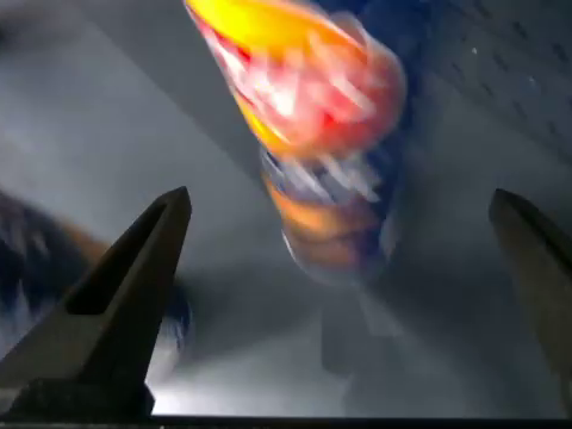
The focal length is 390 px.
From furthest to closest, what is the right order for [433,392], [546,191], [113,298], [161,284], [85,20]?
1. [85,20]
2. [546,191]
3. [433,392]
4. [161,284]
5. [113,298]

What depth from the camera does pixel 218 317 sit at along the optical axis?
0.220 meters

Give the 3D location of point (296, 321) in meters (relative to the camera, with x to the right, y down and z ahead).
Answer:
(0.005, 0.059, 0.214)

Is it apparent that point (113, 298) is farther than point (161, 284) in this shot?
No

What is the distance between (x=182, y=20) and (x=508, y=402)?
35.2 centimetres

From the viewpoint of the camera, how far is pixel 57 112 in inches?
11.88

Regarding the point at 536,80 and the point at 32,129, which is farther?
the point at 32,129

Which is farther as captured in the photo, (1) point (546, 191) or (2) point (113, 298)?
(1) point (546, 191)

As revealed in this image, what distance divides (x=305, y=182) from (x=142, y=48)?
0.261 meters

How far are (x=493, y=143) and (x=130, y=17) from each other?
0.307m

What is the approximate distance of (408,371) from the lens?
19.6 centimetres

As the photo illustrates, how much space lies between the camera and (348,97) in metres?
0.093

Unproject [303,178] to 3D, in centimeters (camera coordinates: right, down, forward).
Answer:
(0.5, -1.1, 12.5)

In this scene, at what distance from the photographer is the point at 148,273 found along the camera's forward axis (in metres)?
0.094

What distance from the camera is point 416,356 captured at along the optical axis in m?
0.199

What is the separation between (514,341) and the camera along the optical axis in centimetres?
19.6

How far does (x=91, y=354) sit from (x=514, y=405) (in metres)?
0.198

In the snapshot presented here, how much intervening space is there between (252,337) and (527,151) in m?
0.204

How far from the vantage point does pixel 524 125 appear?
0.801 ft

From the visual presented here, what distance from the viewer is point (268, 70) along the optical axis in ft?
0.294

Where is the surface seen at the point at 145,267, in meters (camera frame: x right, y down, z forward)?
(-0.032, 0.012, 0.092)

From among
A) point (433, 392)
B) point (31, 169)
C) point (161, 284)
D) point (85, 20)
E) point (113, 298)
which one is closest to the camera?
point (113, 298)
